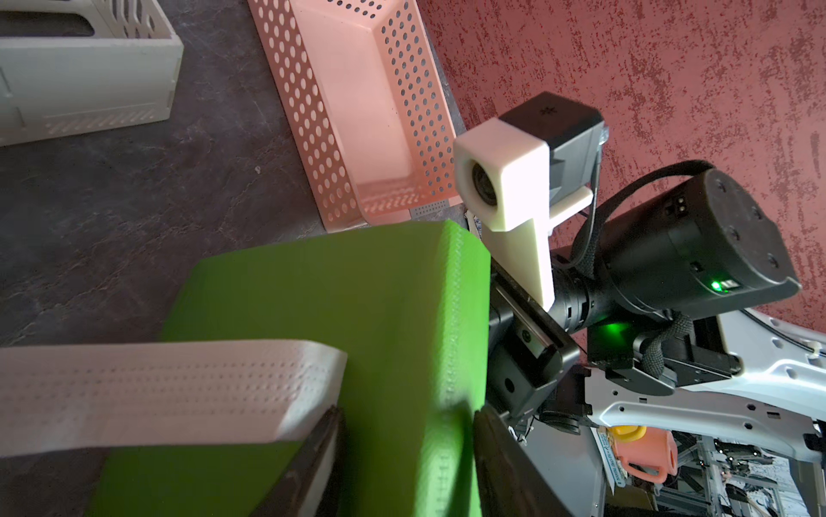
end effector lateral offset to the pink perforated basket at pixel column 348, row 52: left 8.5 centimeters
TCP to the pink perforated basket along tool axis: 41.7 centimeters
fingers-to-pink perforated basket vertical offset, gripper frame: up 14.3 centimeters
